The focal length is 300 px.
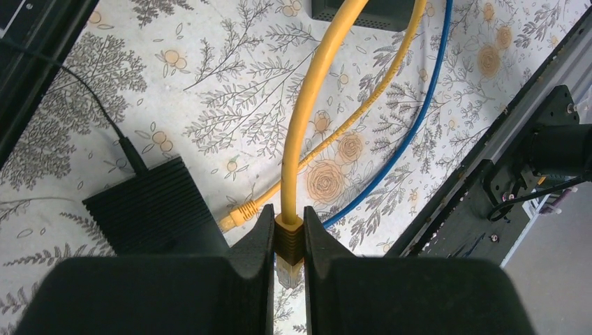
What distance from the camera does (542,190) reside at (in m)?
0.38

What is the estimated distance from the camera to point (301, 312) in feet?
0.92

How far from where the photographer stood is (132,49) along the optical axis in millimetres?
212

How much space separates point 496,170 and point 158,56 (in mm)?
386

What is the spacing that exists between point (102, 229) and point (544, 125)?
497mm

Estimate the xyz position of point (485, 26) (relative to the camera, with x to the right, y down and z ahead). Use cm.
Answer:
(22.3, -17.1, 35.2)

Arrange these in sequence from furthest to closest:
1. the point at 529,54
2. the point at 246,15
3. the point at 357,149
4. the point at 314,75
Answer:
the point at 529,54
the point at 357,149
the point at 246,15
the point at 314,75

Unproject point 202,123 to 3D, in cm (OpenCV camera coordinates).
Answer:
(-7.5, -3.7, 23.4)

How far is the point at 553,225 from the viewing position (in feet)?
1.42

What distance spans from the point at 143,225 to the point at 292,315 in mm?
160

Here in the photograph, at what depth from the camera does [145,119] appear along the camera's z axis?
0.22 m

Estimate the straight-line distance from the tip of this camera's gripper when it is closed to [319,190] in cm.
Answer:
13.2

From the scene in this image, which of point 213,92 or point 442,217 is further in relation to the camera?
point 442,217

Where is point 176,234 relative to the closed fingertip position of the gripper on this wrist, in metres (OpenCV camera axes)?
(-0.081, 0.026, 0.057)

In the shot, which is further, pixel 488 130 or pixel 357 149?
pixel 488 130

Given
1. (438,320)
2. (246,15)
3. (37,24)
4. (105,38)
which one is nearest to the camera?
(438,320)

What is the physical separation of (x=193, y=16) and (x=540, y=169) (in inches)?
17.00

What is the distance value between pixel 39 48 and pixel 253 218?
0.18 meters

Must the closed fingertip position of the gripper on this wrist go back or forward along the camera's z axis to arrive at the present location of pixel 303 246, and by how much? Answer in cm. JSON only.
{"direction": "back", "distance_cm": 2.4}

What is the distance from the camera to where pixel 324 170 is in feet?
0.92

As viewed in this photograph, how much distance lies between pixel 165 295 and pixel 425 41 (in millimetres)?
357

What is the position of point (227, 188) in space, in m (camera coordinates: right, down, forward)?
(-0.057, 0.015, 0.246)

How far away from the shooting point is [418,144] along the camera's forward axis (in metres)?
0.32

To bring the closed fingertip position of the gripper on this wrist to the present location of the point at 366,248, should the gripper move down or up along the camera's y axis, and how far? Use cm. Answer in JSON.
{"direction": "down", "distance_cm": 6.1}

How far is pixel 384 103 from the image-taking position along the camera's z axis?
0.30 metres

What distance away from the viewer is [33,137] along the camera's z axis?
19.4 cm

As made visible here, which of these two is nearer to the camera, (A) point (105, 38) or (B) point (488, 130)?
(A) point (105, 38)
